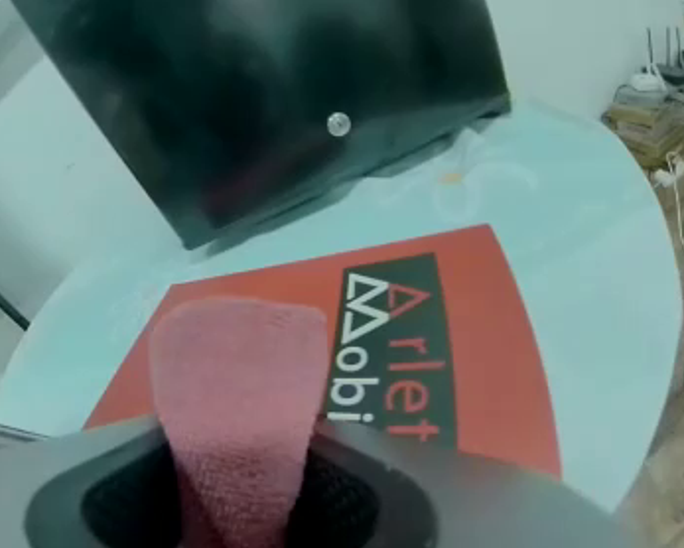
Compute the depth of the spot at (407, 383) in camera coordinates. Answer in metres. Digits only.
0.119
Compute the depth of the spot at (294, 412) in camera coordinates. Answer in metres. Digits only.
0.074
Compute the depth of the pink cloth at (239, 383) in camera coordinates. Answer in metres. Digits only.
0.069
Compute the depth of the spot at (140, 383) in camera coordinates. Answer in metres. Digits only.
0.157
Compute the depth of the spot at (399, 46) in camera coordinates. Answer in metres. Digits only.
0.232
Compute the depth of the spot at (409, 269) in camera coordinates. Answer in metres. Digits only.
0.163
